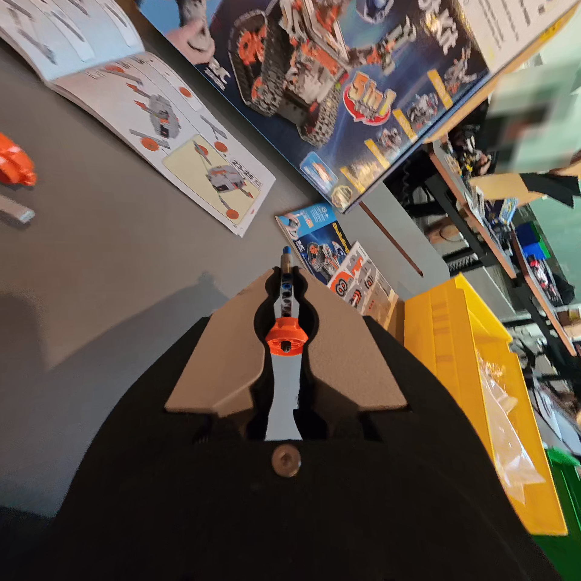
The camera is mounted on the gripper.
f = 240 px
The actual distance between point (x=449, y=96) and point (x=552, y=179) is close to 153 cm.
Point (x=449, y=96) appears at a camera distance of 29 cm.
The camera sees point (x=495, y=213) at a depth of 184 cm.
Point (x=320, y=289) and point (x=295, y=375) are 16 cm apart.
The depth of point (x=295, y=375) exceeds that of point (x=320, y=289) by 14 cm.
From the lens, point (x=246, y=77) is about 28 cm away.
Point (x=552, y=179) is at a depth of 125 cm.
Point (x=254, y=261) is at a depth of 26 cm.
